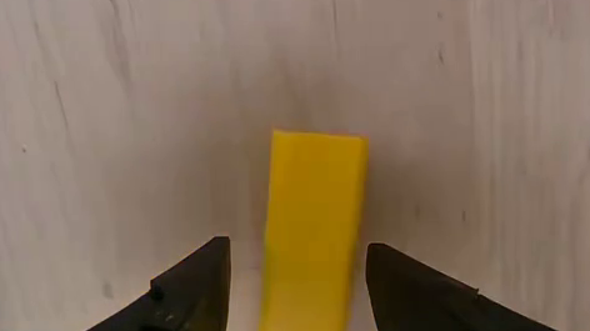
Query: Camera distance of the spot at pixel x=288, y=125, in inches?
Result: Roughly 4.7 inches.
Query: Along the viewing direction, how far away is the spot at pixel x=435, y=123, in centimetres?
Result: That's 12.1 centimetres.
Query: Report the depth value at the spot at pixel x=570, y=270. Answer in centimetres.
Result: The spot at pixel x=570, y=270 sits about 12.9 centimetres away.
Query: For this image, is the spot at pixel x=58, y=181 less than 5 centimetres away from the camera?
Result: nope
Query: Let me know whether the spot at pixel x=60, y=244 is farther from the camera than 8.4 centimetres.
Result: yep
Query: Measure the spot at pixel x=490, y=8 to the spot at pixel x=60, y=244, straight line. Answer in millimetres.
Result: Approximately 145 millimetres.
